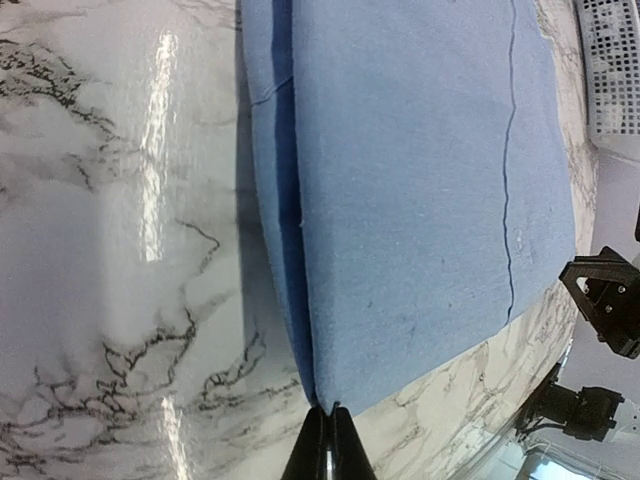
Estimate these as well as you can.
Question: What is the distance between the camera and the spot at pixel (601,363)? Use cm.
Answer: 54.1 cm

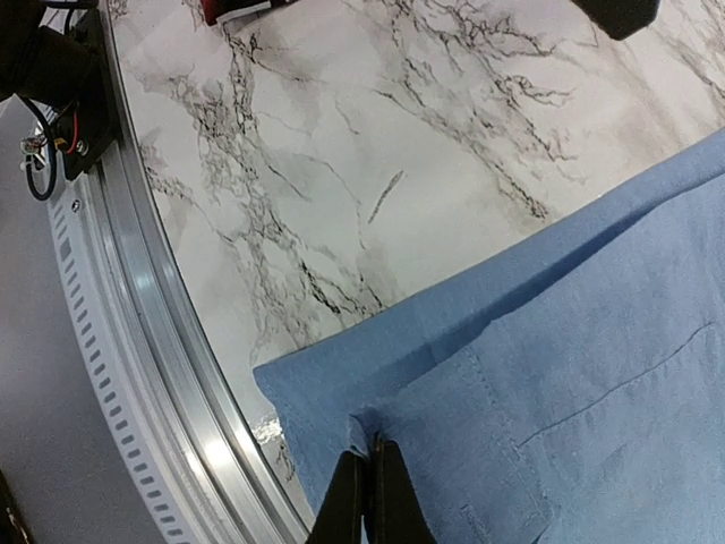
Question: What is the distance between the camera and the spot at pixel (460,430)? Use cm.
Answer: 14.2 cm

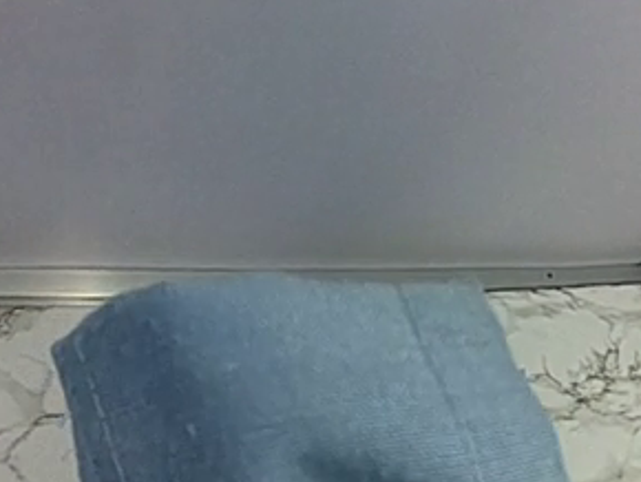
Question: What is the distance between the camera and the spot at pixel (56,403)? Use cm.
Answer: 42.5 cm

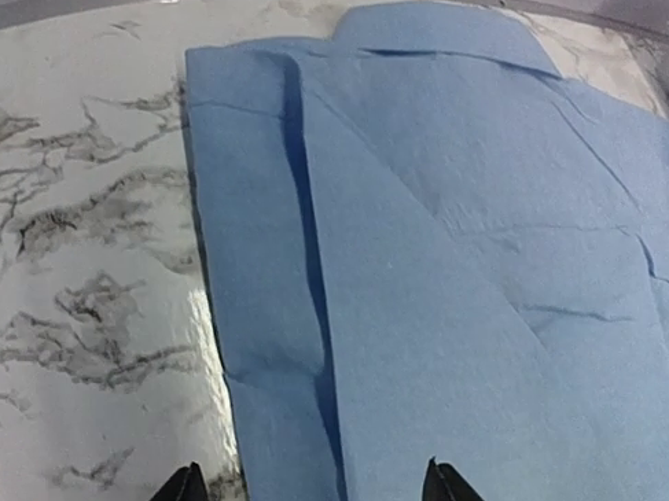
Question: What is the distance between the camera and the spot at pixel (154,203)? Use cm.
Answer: 17.7 cm

